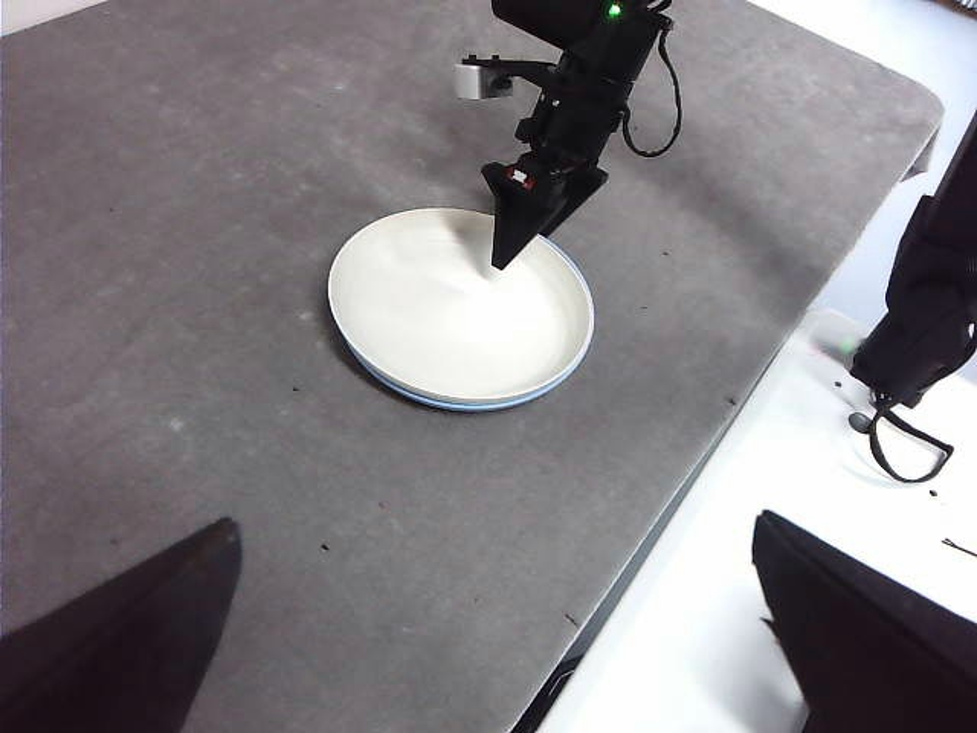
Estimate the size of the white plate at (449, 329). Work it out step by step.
True size ≈ 19.8 cm
Edges: (332, 309), (593, 309)
Size in pixels = 593 − 332 = 261 px
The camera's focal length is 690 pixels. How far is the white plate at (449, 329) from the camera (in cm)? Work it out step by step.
Depth = focal length × true size ÷ size in pixels = 690 × 19.8 ÷ 261 = 52.3 cm
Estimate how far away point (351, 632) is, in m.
0.404
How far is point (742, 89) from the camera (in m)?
0.808
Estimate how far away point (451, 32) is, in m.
0.803
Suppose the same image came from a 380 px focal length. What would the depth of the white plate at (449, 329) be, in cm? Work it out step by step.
Depth = focal length × true size ÷ size in pixels = 380 × 19.8 ÷ 261 = 28.8 cm
